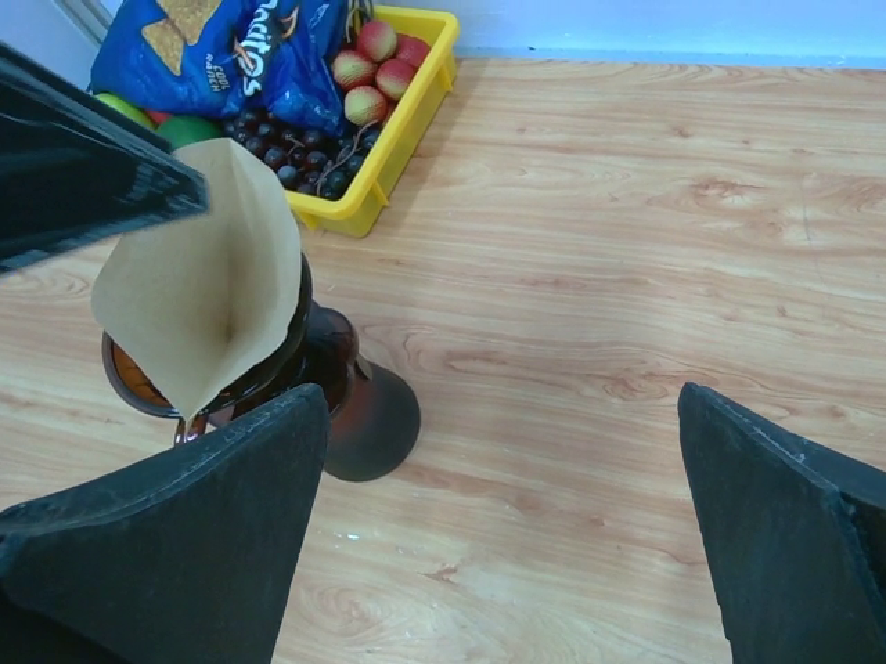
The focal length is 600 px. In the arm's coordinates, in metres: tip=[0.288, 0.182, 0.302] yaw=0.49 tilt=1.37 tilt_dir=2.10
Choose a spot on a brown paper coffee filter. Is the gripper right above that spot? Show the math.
Brown paper coffee filter: pixel (193, 303)
Going straight down, the gripper lands at: (572, 553)
Gap right in the picture ≈ -0.134 m
Gap up in the picture ≈ 0.069 m
Picture right, in the arm's axes = (cos(yaw), sin(yaw)) = (cos(0.49), sin(0.49)) = (0.882, 0.471)
Picture up, in the arm's axes = (-sin(yaw), cos(yaw)) = (-0.471, 0.882)
Move = gap right · picture right + gap up · picture up = -0.134 · (0.882, 0.471) + 0.069 · (-0.471, 0.882) = (-0.151, -0.002) m
Goal = tip + move = (0.288, 0.182) + (-0.151, -0.002) = (0.137, 0.180) m
Distance to move = √((-0.151)² + (-0.002)²) = 0.151 m
Lined up (within 0.02 m)? 0.151 ≥ 0.02, so no
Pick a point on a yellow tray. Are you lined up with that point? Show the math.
Yellow tray: pixel (344, 215)
Going straight down, the gripper lands at: (572, 553)
Gap right in the picture ≈ -0.173 m
Gap up in the picture ≈ 0.261 m
Picture right, in the arm's axes = (cos(yaw), sin(yaw)) = (cos(0.49), sin(0.49)) = (0.882, 0.471)
Picture up, in the arm's axes = (-sin(yaw), cos(yaw)) = (-0.471, 0.882)
Move = gap right · picture right + gap up · picture up = -0.173 · (0.882, 0.471) + 0.261 · (-0.471, 0.882) = (-0.276, 0.149) m
Goal = tip + move = (0.288, 0.182) + (-0.276, 0.149) = (0.012, 0.331) m
Distance to move = √((-0.276)² + 0.149²) = 0.314 m
Lined up (within 0.02 m)? 0.314 ≥ 0.02, so no
